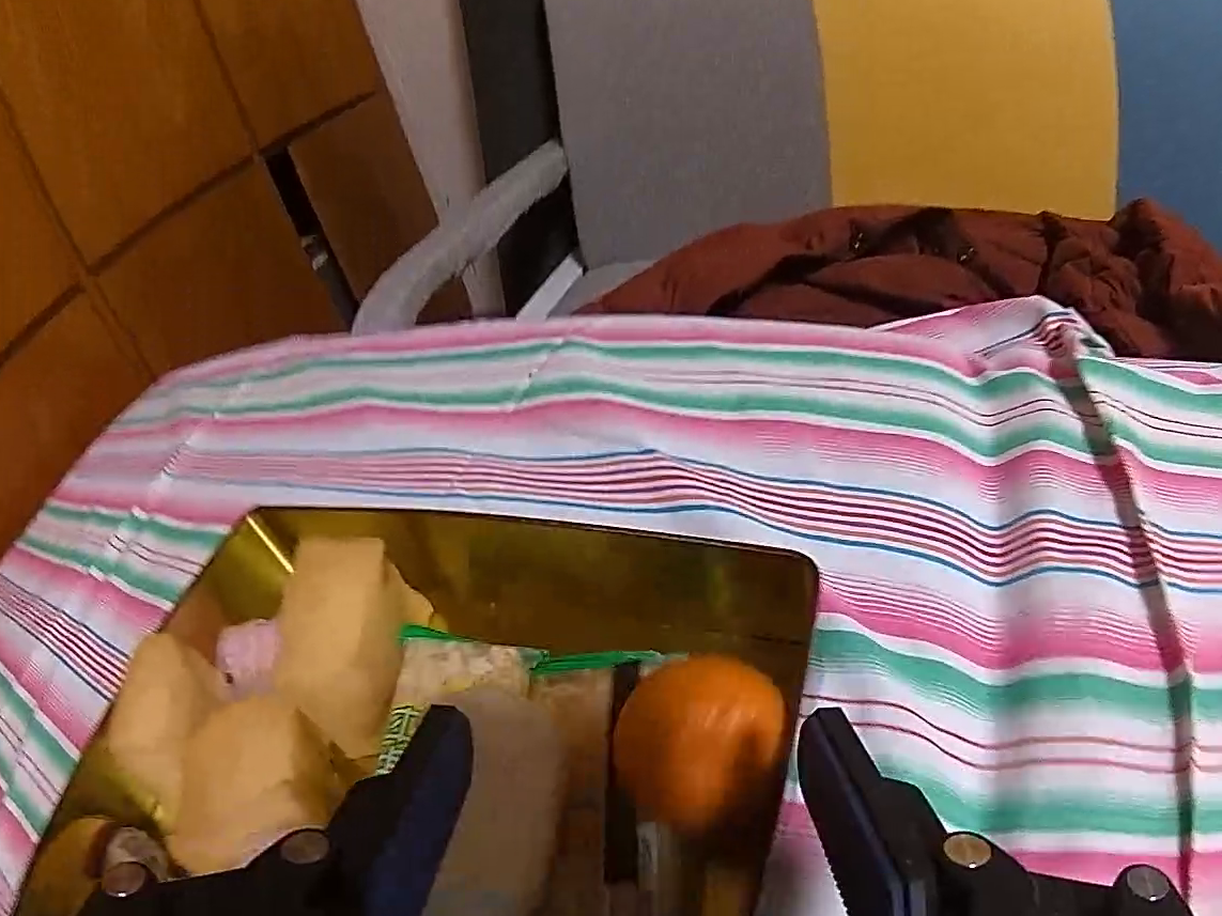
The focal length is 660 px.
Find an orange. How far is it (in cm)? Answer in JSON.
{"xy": [701, 748], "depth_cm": 15.2}
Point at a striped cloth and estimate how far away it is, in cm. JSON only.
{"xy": [1065, 545], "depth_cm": 22.1}
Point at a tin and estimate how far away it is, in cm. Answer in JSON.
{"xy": [530, 534], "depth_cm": 22.8}
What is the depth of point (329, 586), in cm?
22.0
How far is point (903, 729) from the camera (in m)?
0.193
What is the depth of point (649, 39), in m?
0.669
